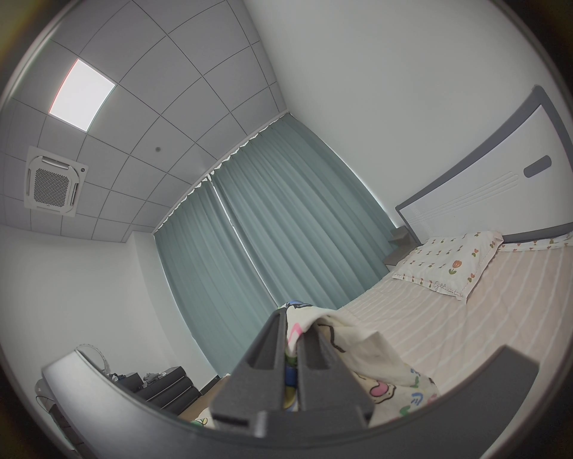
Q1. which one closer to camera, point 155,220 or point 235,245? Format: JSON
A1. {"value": "point 235,245"}

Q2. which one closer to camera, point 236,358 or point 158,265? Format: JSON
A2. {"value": "point 236,358"}

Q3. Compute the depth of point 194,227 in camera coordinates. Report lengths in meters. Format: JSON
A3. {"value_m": 2.21}

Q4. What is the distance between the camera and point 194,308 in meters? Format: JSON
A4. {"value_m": 2.04}

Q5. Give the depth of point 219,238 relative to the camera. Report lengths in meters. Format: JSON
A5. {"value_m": 2.05}

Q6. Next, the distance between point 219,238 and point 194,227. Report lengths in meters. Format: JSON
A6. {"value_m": 0.55}

